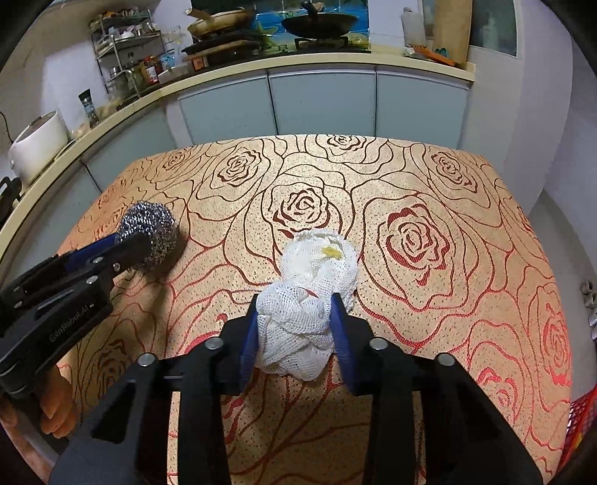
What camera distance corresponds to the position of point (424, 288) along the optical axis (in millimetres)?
134

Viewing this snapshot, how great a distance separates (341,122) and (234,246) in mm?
728

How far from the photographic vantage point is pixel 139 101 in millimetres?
531

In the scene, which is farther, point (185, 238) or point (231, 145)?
point (231, 145)

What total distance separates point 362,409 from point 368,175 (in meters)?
0.205

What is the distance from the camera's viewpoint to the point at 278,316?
10.1 centimetres

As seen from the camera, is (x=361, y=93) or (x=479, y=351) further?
(x=361, y=93)

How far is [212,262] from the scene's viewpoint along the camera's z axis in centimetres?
17.0

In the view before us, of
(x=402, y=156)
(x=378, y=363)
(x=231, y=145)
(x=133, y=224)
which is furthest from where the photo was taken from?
(x=231, y=145)

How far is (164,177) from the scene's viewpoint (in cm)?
28.4

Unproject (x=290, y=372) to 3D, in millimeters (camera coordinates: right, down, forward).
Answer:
(-3, 63, 101)

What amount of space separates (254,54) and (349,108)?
0.477m

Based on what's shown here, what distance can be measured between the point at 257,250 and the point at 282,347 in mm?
88

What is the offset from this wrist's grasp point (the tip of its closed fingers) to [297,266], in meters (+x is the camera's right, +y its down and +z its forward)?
(0.000, -0.024, 0.002)

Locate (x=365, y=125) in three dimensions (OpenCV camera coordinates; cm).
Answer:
(24.5, -42.8, 72.0)

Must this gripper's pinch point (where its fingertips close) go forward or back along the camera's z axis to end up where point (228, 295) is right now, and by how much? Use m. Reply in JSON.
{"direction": "forward", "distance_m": 0.020}

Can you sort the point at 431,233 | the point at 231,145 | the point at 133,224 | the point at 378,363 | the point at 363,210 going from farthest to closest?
1. the point at 231,145
2. the point at 363,210
3. the point at 431,233
4. the point at 133,224
5. the point at 378,363

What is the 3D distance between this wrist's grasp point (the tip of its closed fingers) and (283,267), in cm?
2.6

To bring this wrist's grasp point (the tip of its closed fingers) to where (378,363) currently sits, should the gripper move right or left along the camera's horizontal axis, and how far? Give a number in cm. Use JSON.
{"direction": "right", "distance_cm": 2.7}

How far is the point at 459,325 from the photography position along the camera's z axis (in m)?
0.112

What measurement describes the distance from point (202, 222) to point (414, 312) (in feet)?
0.622

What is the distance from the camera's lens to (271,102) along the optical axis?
26.99 inches

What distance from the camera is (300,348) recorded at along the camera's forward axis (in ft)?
0.335

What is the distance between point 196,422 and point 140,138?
2.823 ft

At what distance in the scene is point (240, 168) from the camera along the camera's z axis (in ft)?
0.852

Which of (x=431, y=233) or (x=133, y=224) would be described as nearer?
(x=133, y=224)

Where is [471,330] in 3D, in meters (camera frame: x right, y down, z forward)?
(0.111, 0.055, 0.108)
